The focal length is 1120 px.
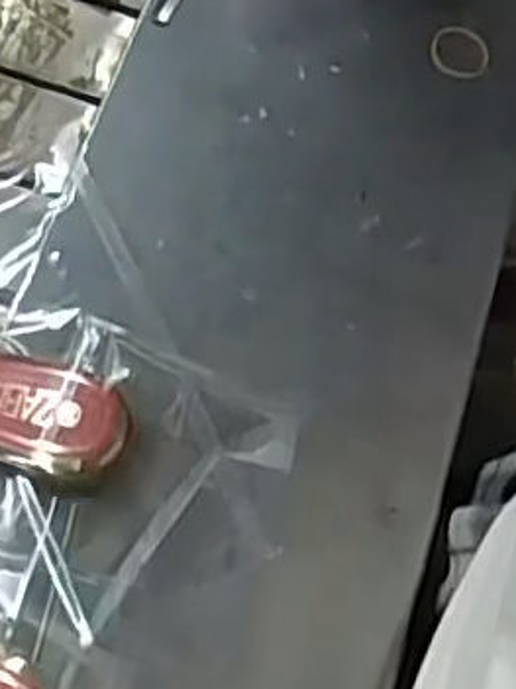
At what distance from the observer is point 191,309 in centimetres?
57.6

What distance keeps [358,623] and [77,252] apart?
23.2 cm

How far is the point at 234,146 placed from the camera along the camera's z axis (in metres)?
0.617

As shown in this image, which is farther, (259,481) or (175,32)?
(175,32)

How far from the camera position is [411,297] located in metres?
0.622

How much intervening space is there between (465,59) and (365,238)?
0.444ft

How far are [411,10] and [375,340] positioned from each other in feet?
0.683

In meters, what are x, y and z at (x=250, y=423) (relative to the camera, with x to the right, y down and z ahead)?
(-0.004, 0.039, 0.561)

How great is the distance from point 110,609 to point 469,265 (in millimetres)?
273

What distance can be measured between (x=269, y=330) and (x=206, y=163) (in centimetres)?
10.0

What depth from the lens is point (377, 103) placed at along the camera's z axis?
64.7 cm

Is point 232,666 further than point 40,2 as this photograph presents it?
No

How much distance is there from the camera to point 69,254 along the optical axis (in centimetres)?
58.1

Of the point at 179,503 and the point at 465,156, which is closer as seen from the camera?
the point at 179,503

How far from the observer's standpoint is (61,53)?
65.6 cm

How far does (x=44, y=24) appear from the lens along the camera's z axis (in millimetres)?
660

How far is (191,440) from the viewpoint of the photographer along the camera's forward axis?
568 mm

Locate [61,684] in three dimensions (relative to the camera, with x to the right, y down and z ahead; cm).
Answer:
(-8.9, 15.3, 51.0)

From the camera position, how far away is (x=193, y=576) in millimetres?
545

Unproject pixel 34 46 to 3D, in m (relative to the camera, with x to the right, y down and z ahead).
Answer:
(-0.134, -0.179, 0.653)

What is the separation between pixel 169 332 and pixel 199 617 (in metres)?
0.138
